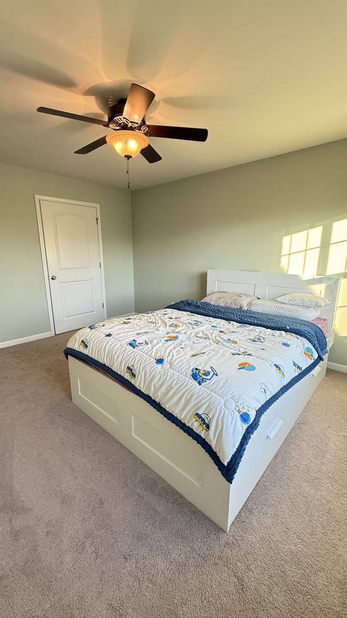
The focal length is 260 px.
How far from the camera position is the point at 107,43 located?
4.62 feet

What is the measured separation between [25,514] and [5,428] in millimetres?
886

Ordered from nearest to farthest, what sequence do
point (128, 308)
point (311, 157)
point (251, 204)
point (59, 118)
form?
point (59, 118)
point (311, 157)
point (251, 204)
point (128, 308)

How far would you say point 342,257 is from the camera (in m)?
2.78

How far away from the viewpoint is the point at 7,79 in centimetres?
168

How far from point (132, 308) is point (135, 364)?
3748 millimetres

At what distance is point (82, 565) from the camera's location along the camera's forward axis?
117 cm

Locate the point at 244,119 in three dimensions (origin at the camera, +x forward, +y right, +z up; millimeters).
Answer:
(2217, 614, 1641)

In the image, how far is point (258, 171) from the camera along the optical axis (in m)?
3.23

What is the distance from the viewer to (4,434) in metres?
2.01

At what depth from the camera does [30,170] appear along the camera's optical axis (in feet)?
11.7

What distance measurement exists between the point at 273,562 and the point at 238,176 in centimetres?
371

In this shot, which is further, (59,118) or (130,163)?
(130,163)

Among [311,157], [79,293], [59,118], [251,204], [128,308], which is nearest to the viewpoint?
[59,118]

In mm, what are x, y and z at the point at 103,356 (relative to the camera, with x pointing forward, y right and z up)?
(1910, -525, -356)

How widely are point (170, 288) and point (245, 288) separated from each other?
151 cm

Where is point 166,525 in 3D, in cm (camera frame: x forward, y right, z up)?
(134, -4, -113)

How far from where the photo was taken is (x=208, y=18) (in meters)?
1.27

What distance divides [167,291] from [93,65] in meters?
3.31

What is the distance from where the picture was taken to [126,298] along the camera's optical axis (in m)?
5.20

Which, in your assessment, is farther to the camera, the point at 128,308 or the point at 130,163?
the point at 128,308

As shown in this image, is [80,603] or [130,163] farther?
[130,163]

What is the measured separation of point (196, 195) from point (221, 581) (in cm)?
403
